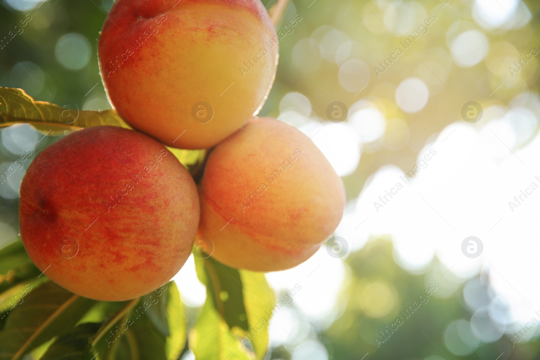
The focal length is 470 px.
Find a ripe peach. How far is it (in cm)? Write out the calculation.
Position in the image: (108, 214)
Opposite edges: (20, 186), (192, 240)
Span in the image = sqrt((192 - 20)^2 + (240 - 186)^2) = 180 px
Physical span ≈ 7.0 cm
Depth = focal length * physical span / span in the image = 470 * 7.0 / 180 = 18.3 cm
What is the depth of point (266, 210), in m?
0.205
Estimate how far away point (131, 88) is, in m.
0.190
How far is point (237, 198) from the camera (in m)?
0.207
